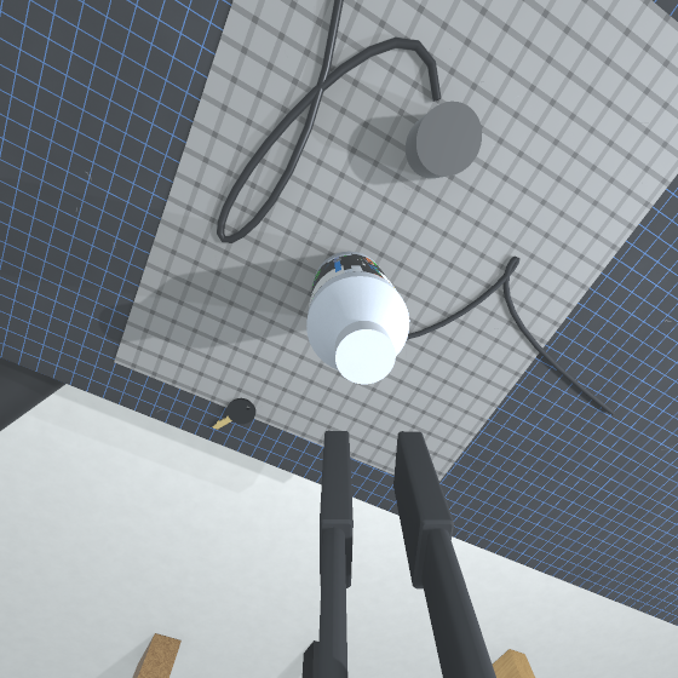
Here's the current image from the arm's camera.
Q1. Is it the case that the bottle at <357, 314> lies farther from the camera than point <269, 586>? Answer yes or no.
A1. No

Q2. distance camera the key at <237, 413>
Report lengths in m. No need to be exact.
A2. Around 0.35 m.

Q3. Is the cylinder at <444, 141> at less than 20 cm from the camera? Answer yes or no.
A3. No

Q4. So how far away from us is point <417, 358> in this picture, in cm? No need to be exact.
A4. About 34 cm from the camera.

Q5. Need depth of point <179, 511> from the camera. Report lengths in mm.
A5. About 1594 mm from the camera.

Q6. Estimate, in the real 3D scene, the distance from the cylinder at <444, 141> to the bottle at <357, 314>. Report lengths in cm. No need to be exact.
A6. They're about 14 cm apart.

